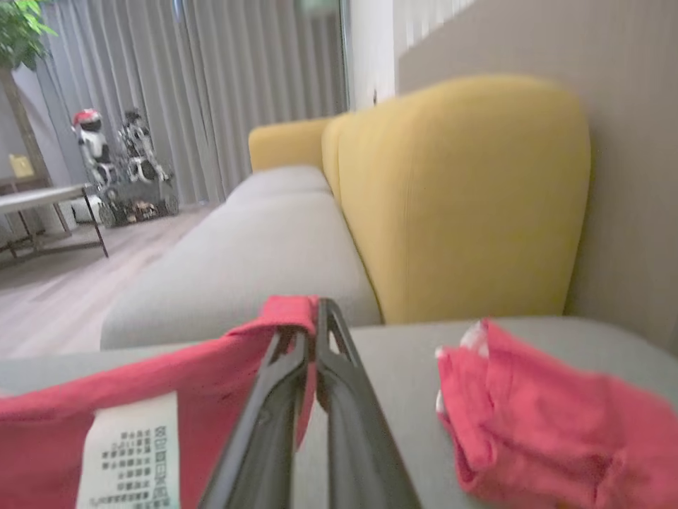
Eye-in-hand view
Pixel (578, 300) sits 0.62 metres from the camera.
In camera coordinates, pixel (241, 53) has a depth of 3.37 metres.
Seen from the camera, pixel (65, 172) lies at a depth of 3.47 metres.
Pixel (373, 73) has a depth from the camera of 2.21 metres.
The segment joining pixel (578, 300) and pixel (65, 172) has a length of 4.46 metres.
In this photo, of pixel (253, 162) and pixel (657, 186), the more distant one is pixel (253, 162).
